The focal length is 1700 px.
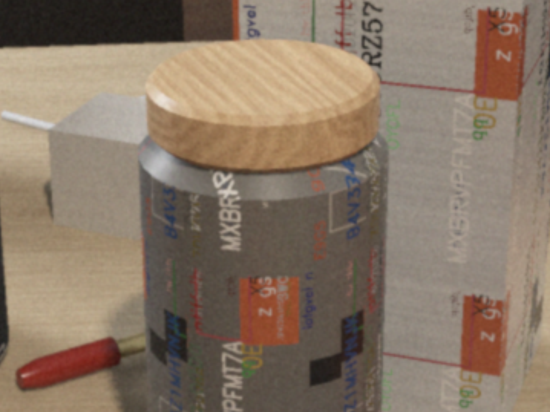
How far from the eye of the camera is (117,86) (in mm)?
793

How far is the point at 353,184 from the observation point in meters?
0.414

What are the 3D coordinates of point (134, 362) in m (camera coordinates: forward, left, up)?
(0.557, 0.046, -0.051)

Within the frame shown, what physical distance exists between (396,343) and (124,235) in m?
0.171

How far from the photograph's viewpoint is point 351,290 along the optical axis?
42.6 centimetres

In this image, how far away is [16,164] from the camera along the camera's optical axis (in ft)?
2.326

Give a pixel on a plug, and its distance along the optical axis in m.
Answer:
(78, 360), 0.543 m

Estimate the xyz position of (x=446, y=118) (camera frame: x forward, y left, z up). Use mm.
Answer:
(469, -47, 24)

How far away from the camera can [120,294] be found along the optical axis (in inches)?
23.66

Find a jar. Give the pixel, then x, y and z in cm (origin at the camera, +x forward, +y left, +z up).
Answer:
(264,296), at (41.7, 0.3, -2.2)

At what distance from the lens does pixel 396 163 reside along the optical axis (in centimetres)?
47.9

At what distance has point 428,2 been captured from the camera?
457mm

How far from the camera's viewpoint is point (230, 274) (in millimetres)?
415
